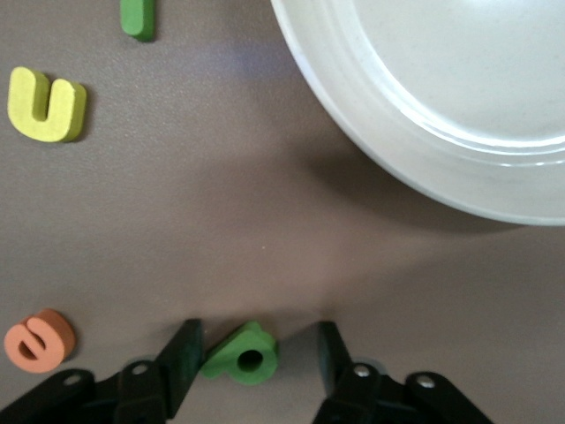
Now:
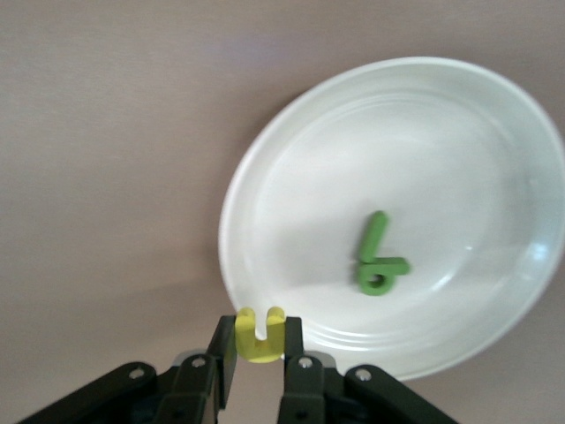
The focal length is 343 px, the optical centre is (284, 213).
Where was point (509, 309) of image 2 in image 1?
out of view
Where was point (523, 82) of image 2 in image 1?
out of view
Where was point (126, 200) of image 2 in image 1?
out of view
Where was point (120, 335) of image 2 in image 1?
[73, 155]
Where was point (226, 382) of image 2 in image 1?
on the gripper
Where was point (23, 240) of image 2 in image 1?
out of view
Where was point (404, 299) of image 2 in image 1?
out of view
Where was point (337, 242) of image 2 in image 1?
out of view
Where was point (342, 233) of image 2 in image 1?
out of view
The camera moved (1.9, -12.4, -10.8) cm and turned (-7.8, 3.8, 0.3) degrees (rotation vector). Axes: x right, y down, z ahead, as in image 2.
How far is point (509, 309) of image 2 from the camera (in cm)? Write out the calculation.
Same point in image 1: out of view, so can't triangulate
Depth: about 21.8 cm
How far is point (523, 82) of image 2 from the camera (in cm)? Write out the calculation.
Same point in image 1: out of view, so can't triangulate
Depth: about 19.0 cm
